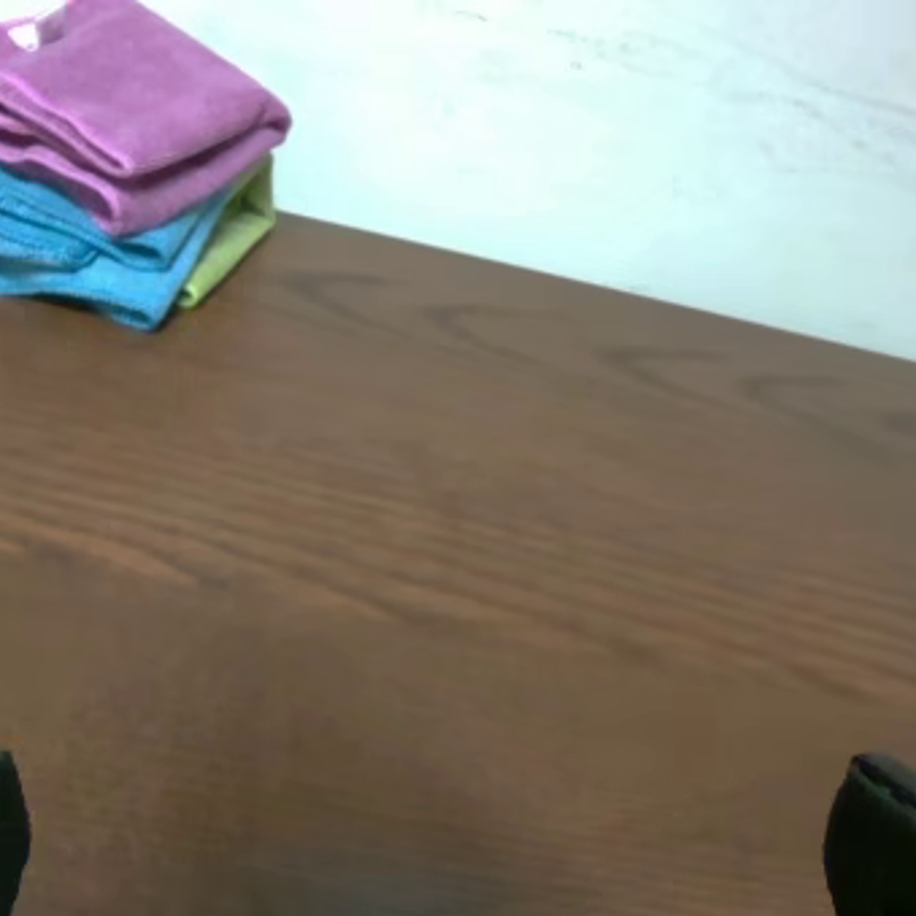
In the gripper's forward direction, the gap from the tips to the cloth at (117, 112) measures 0.376 m.
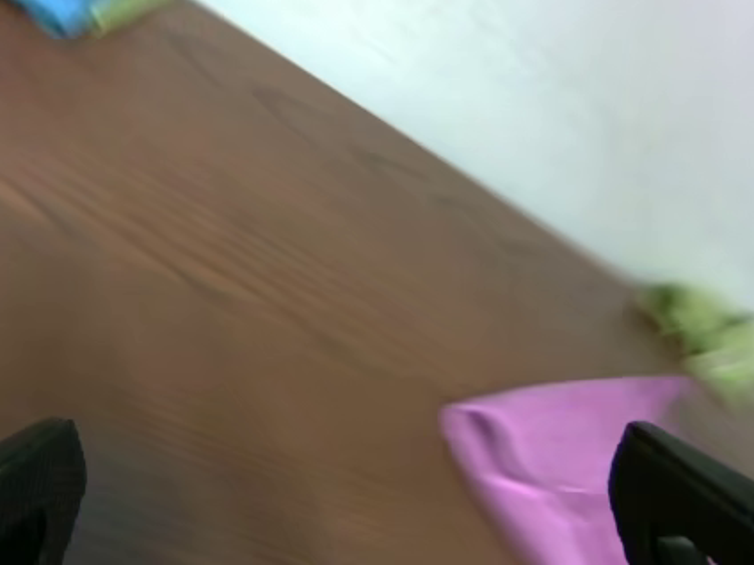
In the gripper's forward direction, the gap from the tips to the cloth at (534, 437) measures 0.240 m.
